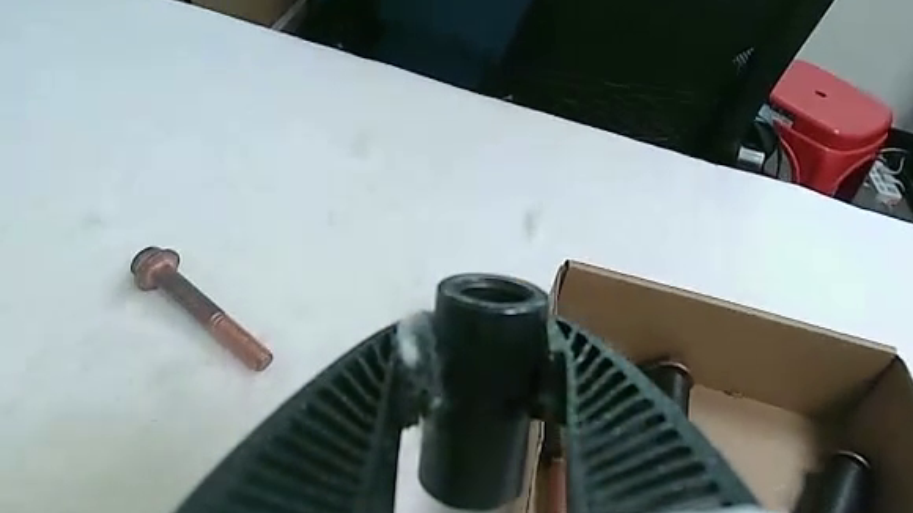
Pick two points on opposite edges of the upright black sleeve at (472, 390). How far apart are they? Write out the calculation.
True size ≈ 2.0 cm
Endpoints: (433, 387), (541, 397)
Size in the image = √((541 − 433)² + (397 − 387)²) = 108 px
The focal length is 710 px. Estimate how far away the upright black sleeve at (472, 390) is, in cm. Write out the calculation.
Distance from the camera = focal length × true size ÷ size in the image = 710 × 2.0 ÷ 108 = 13.1 cm
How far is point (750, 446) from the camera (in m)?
0.34
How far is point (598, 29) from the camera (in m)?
0.70
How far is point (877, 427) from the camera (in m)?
0.32
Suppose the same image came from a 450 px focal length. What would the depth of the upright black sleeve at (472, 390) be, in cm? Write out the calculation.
Distance from the camera = focal length × true size ÷ size in the image = 450 × 2.0 ÷ 108 = 8.3 cm
